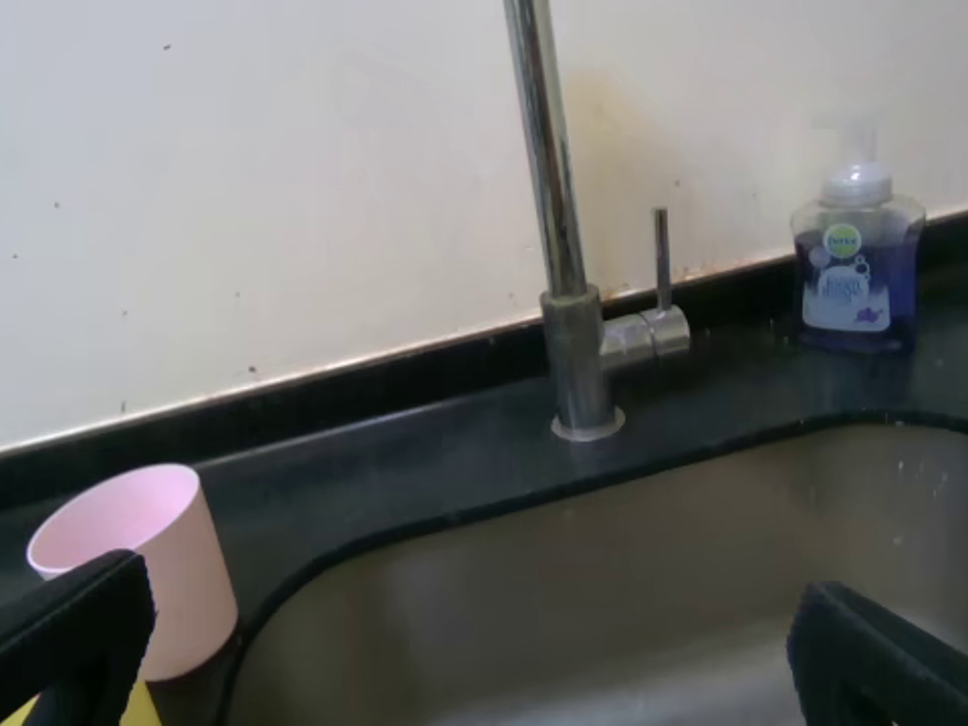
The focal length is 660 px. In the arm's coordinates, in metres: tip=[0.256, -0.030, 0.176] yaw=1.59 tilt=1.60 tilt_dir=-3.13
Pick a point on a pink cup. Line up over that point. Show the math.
Pink cup: pixel (188, 585)
Spot straight below the gripper: below the image
Offset right in the image ≈ -0.166 m
Offset up in the image ≈ 0.154 m
Image right, in the arm's axes = (cos(yaw), sin(yaw)) = (cos(1.59), sin(1.59)) = (-0.019, 1.000)
Image up, in the arm's axes = (-sin(yaw), cos(yaw)) = (-1.000, -0.019)
Move = offset right × image right + offset up × image up = -0.166 × (-0.019, 1.000) + 0.154 × (-1.000, -0.019) = (-0.151, -0.169) m
Goal = tip + move = (0.256, -0.030) + (-0.151, -0.169) = (0.105, -0.199) m
Distance to move = √((-0.151)² + (-0.169)²) = 0.227 m
Lined up already (within 0.02 m)? 0.227 ≥ 0.02, so no
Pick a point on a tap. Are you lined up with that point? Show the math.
Tap: pixel (559, 240)
Spot straight below the gripper: below the image
Offset right in the image ≈ 0.039 m
Offset up in the image ≈ 0.325 m
Image right, in the arm's axes = (cos(yaw), sin(yaw)) = (cos(1.59), sin(1.59)) = (-0.019, 1.000)
Image up, in the arm's axes = (-sin(yaw), cos(yaw)) = (-1.000, -0.019)
Move = offset right × image right + offset up × image up = 0.039 × (-0.019, 1.000) + 0.325 × (-1.000, -0.019) = (-0.326, 0.033) m
Goal = tip + move = (0.256, -0.030) + (-0.326, 0.033) = (-0.070, 0.003) m
Distance to move = √((-0.326)² + 0.033²) = 0.328 m
Lined up (within 0.02 m)? 0.328 ≥ 0.02, so no
